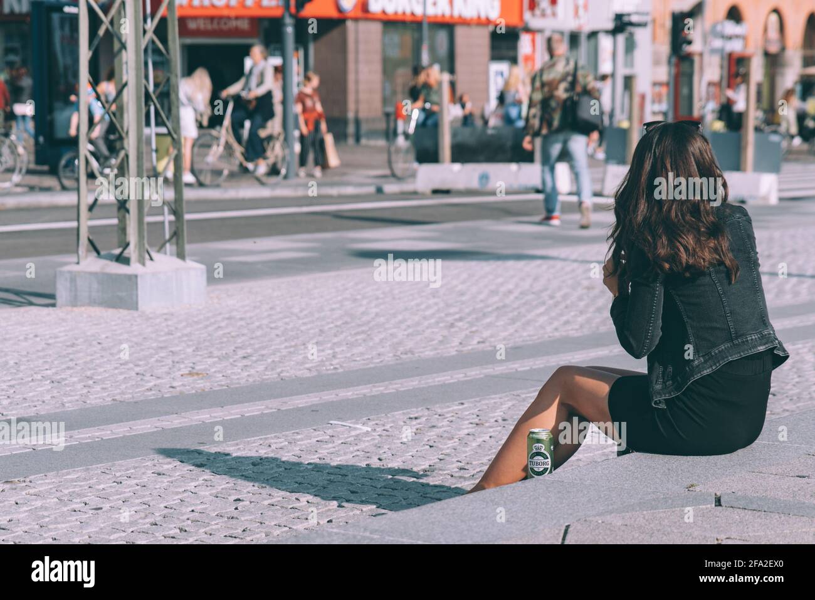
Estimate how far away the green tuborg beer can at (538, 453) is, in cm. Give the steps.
Edges: (539, 428), (539, 476)
Real size ≈ 15.4 cm
Size in pixels = 476 - 428 = 48 px
Focal length ≈ 1460 px
Depth = focal length * real size / size in pixels = 1460 * 15.4 / 48 = 468.4 cm
